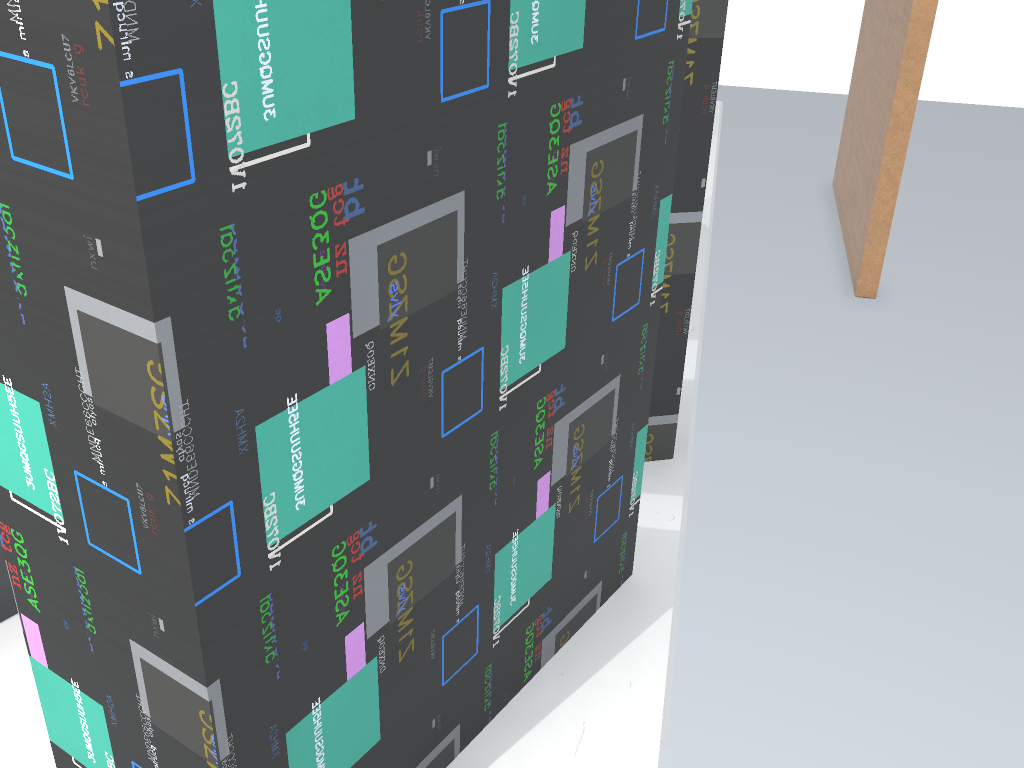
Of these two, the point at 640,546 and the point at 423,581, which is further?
the point at 640,546

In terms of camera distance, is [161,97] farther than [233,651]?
No

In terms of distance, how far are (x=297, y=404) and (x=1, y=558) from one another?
0.601 ft

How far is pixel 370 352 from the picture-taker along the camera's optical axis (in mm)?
211

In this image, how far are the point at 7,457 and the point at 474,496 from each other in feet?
0.337

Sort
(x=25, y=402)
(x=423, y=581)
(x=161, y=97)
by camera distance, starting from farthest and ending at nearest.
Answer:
1. (x=423, y=581)
2. (x=25, y=402)
3. (x=161, y=97)

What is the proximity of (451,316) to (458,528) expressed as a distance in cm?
5.7

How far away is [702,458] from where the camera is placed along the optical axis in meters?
2.086

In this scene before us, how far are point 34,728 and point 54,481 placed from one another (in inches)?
5.28

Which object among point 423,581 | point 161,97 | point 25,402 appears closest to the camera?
point 161,97

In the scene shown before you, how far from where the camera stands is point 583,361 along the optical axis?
0.289 meters

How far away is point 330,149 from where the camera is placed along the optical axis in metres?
0.185

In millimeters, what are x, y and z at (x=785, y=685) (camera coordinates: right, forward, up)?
(391, 1570, -431)

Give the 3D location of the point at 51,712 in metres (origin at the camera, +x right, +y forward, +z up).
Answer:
(-0.105, 0.250, -0.075)

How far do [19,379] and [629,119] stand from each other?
152mm

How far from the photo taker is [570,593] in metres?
0.329

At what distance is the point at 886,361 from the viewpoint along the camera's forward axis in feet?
8.067

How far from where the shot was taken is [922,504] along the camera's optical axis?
1.975 metres

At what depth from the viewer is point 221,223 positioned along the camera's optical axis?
0.170 meters

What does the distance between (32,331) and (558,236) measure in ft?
0.392

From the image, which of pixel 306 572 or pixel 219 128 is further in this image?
pixel 306 572

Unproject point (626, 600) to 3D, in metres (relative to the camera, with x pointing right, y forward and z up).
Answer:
(0.037, 0.358, -0.071)

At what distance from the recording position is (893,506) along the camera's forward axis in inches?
77.42
